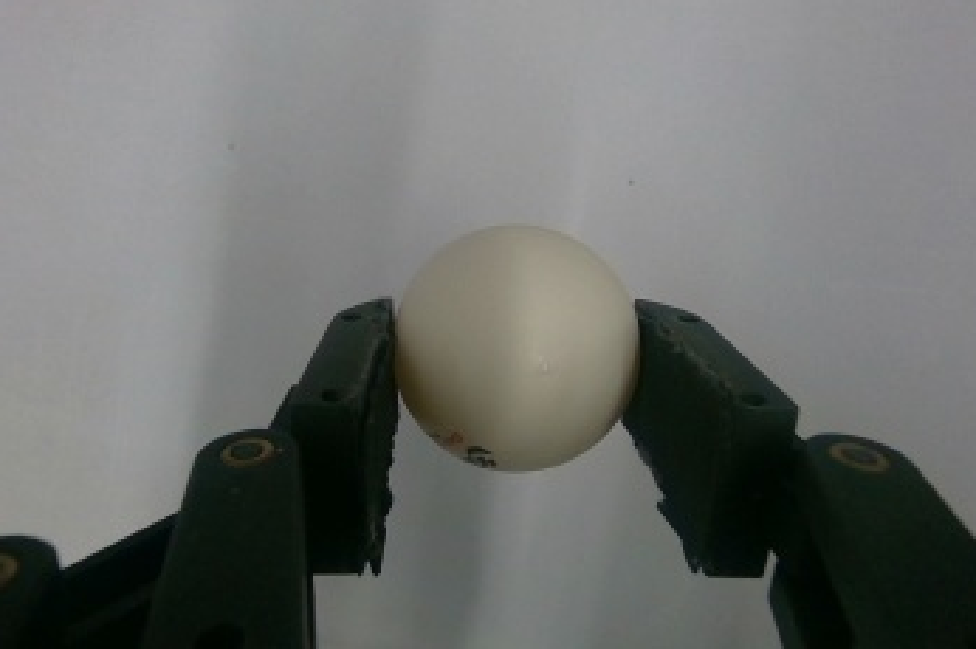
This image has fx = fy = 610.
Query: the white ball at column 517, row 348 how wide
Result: 1.3 in
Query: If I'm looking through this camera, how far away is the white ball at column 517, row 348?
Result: 3.0 in
